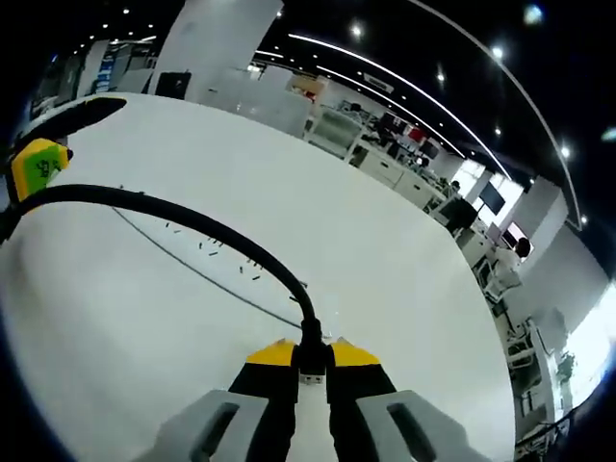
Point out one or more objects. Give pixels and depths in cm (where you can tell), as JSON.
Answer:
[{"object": "thick black data cable", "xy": [192, 218]}, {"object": "white desktop", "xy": [385, 260], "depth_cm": 29.7}, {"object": "black USB plug", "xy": [311, 363], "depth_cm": 9.4}]

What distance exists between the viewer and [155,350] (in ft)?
0.300

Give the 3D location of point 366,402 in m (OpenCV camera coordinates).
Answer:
(0.023, 0.063, 0.062)

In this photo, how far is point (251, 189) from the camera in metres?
0.283

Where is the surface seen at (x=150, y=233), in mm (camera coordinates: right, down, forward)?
(-151, -11, 150)

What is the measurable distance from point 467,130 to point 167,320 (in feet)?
19.584

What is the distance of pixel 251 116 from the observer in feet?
2.682

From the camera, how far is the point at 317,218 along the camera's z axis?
299mm

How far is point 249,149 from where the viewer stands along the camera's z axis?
0.401 meters

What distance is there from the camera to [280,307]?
16.3 centimetres

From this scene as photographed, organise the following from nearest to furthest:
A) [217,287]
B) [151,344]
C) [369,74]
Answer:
[151,344], [217,287], [369,74]

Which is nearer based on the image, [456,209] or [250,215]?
[250,215]

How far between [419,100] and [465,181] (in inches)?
103.49

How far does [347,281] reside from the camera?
0.225m

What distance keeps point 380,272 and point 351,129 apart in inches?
71.58

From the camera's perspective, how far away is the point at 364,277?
0.243 meters

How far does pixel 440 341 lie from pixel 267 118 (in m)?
1.046

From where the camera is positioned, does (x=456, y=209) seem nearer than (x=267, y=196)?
No
